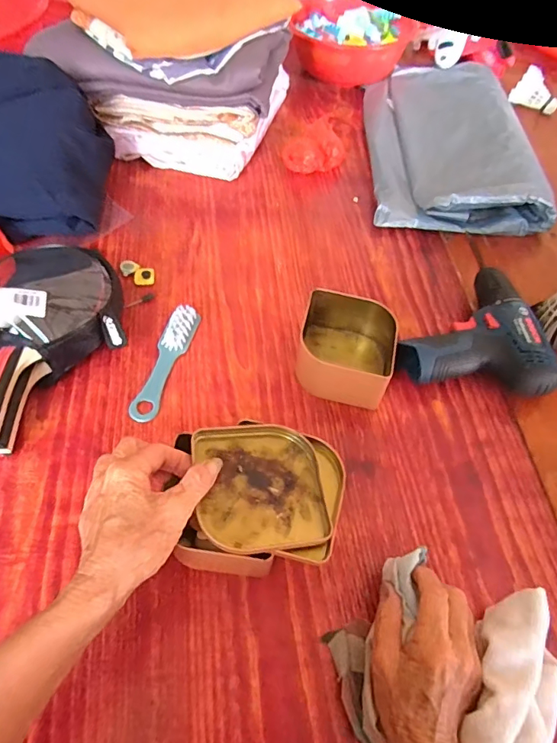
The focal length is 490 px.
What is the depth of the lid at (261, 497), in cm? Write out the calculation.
Edge pixels: (194, 512), (328, 512)
True size across the line of sight ≈ 10.6 cm
Apparent size = 328 − 194 = 134 px
Distance from the camera = focal length × true size / apparent size = 490 × 10.6 / 134 = 38.8 cm
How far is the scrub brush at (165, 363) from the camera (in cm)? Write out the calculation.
Edge pixels: (191, 306), (137, 422)
True size across the line of sight ≈ 13.9 cm
Apparent size = √((191 − 137)² + (422 − 306)²) = 128 px
Distance from the camera = focal length × true size / apparent size = 490 × 13.9 / 128 = 53.2 cm
